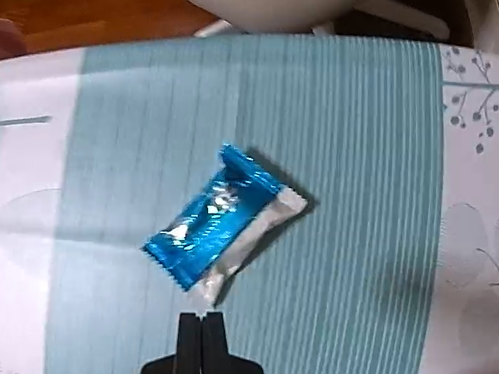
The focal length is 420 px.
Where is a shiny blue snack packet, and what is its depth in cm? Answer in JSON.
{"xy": [202, 249], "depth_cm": 22.4}
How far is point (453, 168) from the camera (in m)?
0.203
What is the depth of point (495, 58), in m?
0.195
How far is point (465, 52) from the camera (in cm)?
20.1
